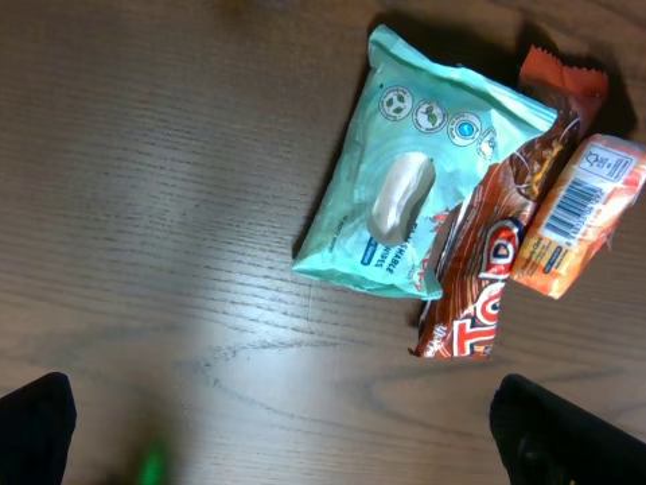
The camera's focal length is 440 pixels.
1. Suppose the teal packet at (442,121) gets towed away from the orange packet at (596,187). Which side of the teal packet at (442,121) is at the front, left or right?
Left.
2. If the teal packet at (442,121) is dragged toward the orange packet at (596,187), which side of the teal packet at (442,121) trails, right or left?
Left.
